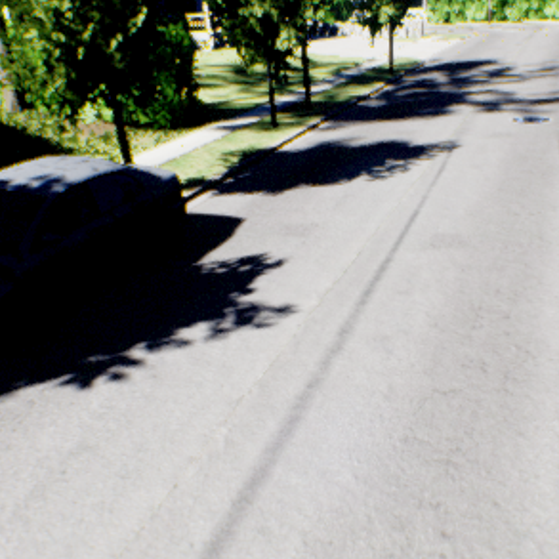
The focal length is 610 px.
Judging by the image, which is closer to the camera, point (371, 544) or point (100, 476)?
point (371, 544)

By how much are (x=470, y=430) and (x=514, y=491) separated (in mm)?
848

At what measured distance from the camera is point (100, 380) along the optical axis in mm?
7228

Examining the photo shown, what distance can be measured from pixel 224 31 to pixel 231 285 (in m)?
11.4

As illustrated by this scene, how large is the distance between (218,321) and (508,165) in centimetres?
879

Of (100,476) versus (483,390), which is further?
(483,390)

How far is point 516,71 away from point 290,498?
27165 mm

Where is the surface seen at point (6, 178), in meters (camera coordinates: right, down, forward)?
(-3.70, -1.38, 9.25)

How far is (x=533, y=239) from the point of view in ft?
31.6

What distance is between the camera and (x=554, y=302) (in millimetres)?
7654

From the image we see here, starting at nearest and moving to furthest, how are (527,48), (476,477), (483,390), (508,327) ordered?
1. (476,477)
2. (483,390)
3. (508,327)
4. (527,48)

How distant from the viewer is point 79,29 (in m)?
11.3

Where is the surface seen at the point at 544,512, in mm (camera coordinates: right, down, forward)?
(2155, 1885, 4588)

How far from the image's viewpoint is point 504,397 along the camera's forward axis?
5979mm

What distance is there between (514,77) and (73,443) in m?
25.3

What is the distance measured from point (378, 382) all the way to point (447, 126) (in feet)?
43.5

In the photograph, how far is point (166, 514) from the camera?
5179mm

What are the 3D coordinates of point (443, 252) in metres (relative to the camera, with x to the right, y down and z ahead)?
(2.66, -0.42, 9.48)

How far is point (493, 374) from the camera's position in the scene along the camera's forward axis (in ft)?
20.9

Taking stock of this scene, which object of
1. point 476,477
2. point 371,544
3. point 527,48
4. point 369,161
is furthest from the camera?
point 527,48

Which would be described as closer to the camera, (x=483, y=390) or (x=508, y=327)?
(x=483, y=390)

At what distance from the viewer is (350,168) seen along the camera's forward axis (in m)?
14.5

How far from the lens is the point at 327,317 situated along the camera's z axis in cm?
796
